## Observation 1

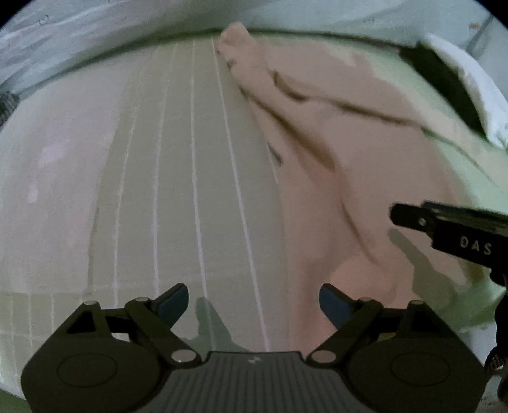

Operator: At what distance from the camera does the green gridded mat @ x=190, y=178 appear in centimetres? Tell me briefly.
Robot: The green gridded mat @ x=190, y=178 sits about 21.9cm away.
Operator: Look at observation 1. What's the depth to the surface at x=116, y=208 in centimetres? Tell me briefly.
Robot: Roughly 19.8cm.
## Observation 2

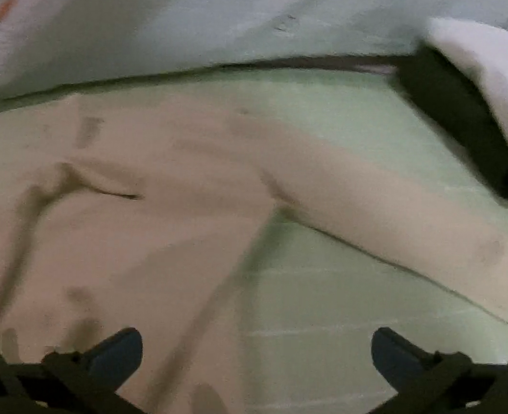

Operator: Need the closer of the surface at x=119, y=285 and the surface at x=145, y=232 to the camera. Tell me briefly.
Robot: the surface at x=119, y=285
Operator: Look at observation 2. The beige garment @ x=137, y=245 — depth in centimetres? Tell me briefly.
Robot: Roughly 24.7cm.
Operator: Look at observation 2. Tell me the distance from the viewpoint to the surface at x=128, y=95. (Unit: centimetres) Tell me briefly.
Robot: It's 47.0cm away.
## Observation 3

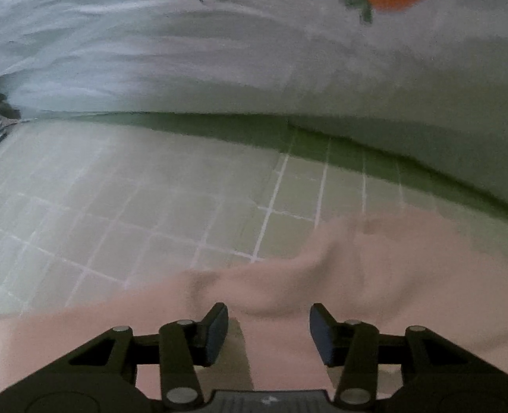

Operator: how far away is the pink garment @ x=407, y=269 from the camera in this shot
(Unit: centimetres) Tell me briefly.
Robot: 21.7cm from the camera.
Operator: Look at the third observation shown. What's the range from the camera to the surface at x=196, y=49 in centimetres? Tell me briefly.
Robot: About 21.8cm from the camera.
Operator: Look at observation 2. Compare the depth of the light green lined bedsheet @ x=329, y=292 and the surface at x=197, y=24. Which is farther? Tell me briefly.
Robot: The farther one is the surface at x=197, y=24.
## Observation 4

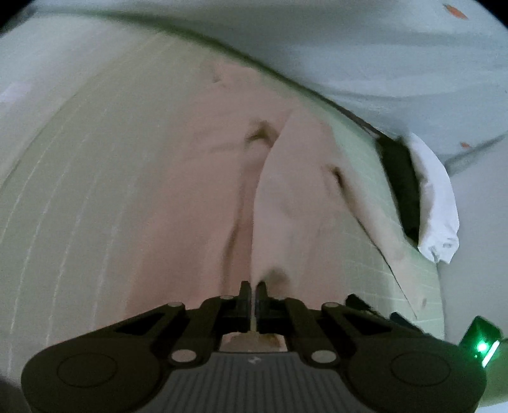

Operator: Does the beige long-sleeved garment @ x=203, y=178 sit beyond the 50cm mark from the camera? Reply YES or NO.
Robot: NO.
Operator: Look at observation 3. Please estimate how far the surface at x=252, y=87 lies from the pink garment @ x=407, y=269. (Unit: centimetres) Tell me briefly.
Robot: roughly 19.9cm
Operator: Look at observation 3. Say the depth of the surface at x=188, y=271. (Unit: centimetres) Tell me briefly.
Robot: Depth: 21.0cm.
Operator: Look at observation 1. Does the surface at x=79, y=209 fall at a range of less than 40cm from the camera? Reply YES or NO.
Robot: YES.
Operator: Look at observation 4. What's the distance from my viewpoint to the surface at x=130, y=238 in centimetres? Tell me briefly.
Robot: 19.7cm.
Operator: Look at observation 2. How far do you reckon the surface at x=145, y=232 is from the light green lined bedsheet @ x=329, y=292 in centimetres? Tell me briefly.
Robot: Close to 14.0cm.
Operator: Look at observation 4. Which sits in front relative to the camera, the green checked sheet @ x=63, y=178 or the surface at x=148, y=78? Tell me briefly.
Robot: Closer: the green checked sheet @ x=63, y=178
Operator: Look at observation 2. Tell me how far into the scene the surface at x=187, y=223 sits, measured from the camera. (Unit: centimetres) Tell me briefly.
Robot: The depth is 26.8cm.
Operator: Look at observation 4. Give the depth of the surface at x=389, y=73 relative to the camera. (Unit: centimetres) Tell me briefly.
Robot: Looks like 38.7cm.
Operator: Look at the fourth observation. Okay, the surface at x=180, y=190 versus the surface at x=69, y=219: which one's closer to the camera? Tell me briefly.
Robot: The closer one is the surface at x=69, y=219.
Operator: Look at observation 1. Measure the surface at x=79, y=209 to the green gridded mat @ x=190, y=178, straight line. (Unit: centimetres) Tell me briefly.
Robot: Best guess: 12.4cm.
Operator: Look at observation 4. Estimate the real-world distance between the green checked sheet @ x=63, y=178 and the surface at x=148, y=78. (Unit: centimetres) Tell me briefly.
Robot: 20.6cm
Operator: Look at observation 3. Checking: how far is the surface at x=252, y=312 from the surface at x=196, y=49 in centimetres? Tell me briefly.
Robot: Estimated: 21.0cm.
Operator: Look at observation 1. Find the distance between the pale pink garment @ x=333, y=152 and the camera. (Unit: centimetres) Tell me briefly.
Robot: Depth: 24.5cm.
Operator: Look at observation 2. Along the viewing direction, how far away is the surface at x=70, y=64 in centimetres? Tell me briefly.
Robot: The depth is 46.8cm.
